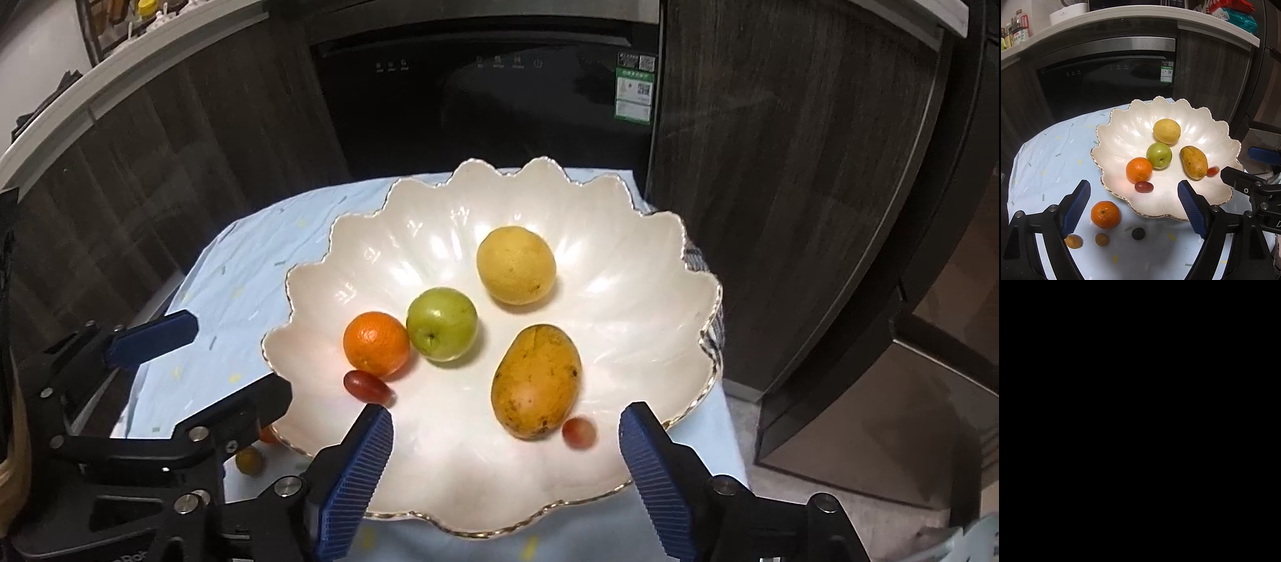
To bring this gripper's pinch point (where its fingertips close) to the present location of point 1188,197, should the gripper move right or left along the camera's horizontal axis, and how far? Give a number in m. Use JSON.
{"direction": "right", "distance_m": 0.044}

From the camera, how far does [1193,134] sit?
307 millimetres

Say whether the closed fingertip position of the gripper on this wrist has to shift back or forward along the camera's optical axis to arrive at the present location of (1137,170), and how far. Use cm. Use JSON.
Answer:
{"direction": "forward", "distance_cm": 7.9}

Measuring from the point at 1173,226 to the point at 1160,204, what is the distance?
47 millimetres

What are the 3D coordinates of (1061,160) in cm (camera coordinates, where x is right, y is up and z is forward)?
(-18.5, -4.6, 26.8)

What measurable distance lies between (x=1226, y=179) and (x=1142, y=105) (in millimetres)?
256

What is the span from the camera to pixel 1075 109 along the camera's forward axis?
1.854ft

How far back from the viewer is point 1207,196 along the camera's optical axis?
0.623 ft

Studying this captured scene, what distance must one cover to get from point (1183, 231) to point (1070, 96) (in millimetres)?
619

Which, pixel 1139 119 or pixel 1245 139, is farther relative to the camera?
pixel 1245 139

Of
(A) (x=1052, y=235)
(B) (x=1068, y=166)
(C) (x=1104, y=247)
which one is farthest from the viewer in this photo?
(B) (x=1068, y=166)

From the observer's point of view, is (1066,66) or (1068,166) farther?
(1066,66)

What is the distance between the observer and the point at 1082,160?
0.271 meters

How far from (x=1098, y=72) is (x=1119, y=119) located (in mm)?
282

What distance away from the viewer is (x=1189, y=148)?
250mm

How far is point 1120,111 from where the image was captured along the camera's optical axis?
0.293 metres

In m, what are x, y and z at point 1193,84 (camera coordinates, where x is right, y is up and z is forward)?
(0.207, 0.216, 0.455)

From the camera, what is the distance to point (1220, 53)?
1.117 ft

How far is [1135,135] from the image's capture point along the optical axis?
0.306 meters

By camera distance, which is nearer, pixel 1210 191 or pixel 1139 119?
pixel 1210 191

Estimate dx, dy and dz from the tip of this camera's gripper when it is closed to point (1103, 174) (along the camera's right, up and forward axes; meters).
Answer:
(-0.048, -0.009, 0.055)

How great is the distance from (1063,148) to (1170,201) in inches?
10.75

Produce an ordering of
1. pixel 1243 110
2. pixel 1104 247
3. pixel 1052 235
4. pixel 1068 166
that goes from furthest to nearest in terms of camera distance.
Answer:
pixel 1243 110
pixel 1068 166
pixel 1104 247
pixel 1052 235

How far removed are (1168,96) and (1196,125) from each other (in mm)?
239

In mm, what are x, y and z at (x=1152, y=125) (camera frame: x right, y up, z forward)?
(28, 36, 322)

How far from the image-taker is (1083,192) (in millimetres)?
90

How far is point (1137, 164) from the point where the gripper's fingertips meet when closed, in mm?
82
